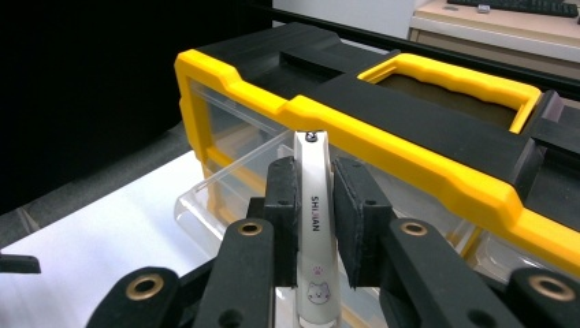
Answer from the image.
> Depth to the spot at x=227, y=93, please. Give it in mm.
Looks like 228 mm.
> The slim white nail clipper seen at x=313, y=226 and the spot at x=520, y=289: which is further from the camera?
The slim white nail clipper seen at x=313, y=226 is the farther one.
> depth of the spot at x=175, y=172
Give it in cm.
60.6 cm or so.
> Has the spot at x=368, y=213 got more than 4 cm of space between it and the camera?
yes
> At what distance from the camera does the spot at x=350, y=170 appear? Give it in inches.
Roughly 3.5 in from the viewpoint.
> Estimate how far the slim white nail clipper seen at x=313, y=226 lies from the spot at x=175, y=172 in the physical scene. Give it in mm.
Approximately 573 mm.
